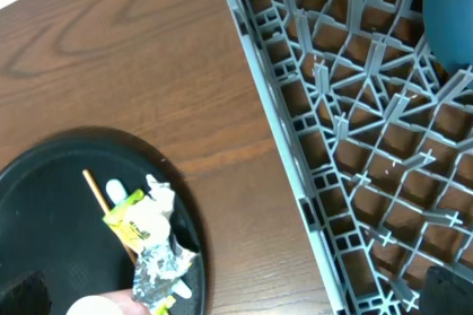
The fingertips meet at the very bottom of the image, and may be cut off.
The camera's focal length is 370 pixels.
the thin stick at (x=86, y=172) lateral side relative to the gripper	Left
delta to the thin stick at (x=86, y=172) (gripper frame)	Left by 7.7 inches, down by 5.3 inches, forward by 14.0 inches
